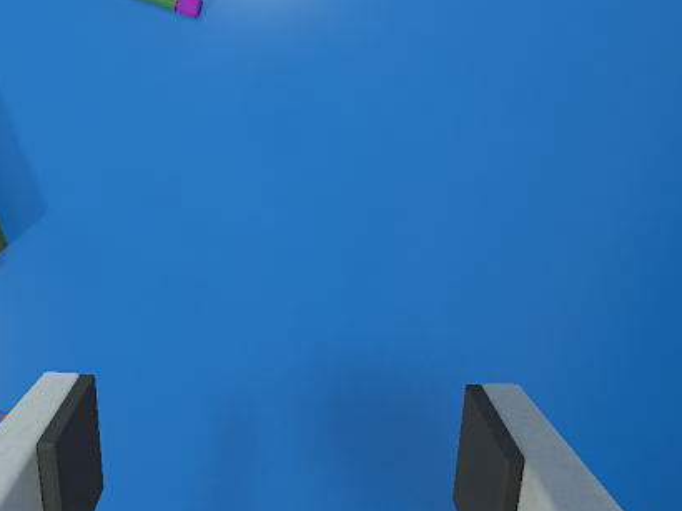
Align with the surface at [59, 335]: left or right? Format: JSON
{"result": "left"}
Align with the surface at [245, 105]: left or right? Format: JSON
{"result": "left"}
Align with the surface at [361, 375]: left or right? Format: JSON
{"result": "right"}
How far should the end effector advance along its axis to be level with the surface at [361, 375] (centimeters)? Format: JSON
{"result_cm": 23.2}
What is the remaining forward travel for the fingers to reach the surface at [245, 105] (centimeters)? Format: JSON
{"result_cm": 23.0}
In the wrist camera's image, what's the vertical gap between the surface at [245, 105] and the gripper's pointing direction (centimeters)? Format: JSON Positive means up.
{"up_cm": 3.1}
